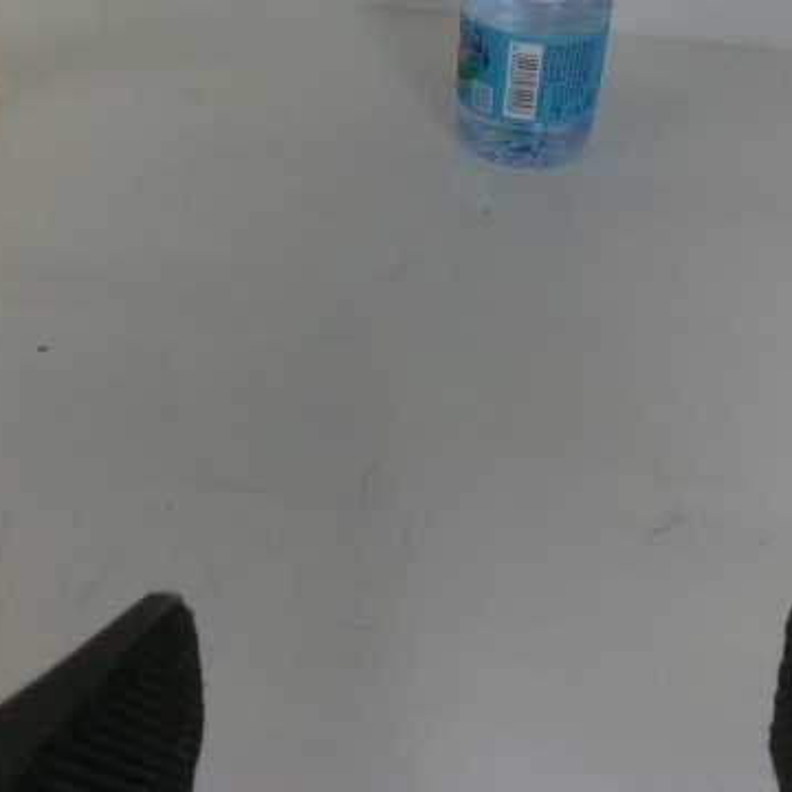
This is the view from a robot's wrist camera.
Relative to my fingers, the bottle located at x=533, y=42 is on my right.
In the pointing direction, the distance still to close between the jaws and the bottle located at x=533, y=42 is thirty-six centimetres.
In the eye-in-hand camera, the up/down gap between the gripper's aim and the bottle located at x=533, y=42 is six centimetres up.
